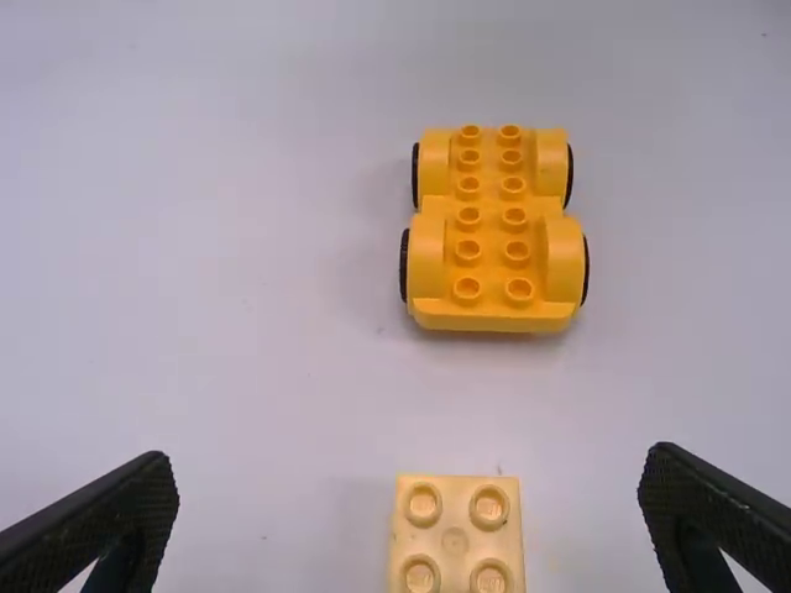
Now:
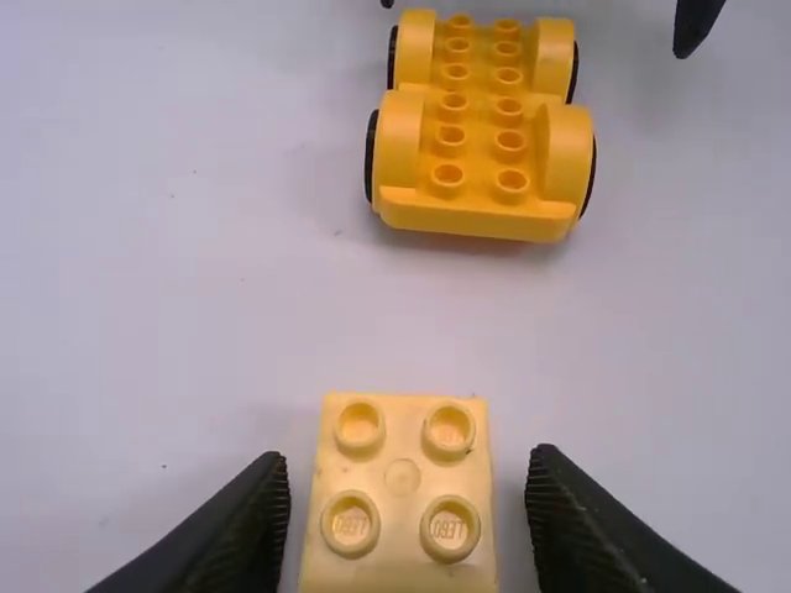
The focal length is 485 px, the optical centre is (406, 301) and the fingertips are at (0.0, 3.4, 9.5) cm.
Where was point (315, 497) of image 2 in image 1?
[393, 557]
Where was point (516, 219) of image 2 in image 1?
[526, 319]
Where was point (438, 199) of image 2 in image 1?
[461, 307]
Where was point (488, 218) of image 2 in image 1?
[504, 320]
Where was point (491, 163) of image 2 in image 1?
[502, 270]
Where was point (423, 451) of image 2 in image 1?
[470, 522]
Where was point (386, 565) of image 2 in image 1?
out of view
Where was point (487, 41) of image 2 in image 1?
[494, 149]
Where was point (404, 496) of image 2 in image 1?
[457, 557]
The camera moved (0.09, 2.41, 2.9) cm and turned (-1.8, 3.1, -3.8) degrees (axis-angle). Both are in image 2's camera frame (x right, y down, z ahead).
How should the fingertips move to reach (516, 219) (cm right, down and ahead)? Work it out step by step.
Same point in image 1: (526, 319)
Lens distortion: small
Without the rotation = (526, 319) rotated by (1.8, -3.1, 3.8) degrees = (497, 311)
Disparity in y = 311 - 219 = 92 px
Pixels from centre = 311 - 301 = 10 px
Depth = (focal length * move down - pixels from centre * move ahead) / disparity = (485 * 2.41 - 10 * 2.9) / 92 = (1168.85 - 29) / 92 = 1139.85 / 92 = 12.4 cm
Right of the camera = (x - centre x) * depth / focal length = (516 - 406) * 12.4 / 485 = 2.8 cm
Down from the camera = (y - centre y) * depth / focal length = (219 - 301) * 12.4 / 485 = -2.1 cm
From the fingertips = (right, down, depth) - fingertips = (2.8, -2.1, 12.4) - (0.0, 3.4, 9.5) = (2.8, -5.5, 2.9) cm
If I closed now, would that point be between the fingertips? no
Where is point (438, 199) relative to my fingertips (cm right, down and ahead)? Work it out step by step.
Same point in image 1: (461, 307)
Lens distortion: small
Without the rotation = (461, 307) rotated by (1.8, -3.1, 3.8) degrees = (435, 295)
Disparity in y = 295 - 199 = 96 px
Pixels from centre = 295 - 301 = -6 px
Depth = (focal length * move down - pixels from centre * move ahead) / disparity = (485 * 2.41 - (-6) * 2.9) / 96 = (1168.85 - (-17.4)) / 96 = 1186.25 / 96 = 12.4 cm
Right of the camera = (x - centre x) * depth / focal length = (438 - 406) * 12.4 / 485 = 0.8 cm
Down from the camera = (y - centre y) * depth / focal length = (199 - 301) * 12.4 / 485 = -2.6 cm
From the fingertips = (right, down, depth) - fingertips = (0.8, -2.6, 12.4) - (0.0, 3.4, 9.5) = (0.8, -6.0, 2.9) cm
If I closed now, would that point be between the fingertips? no
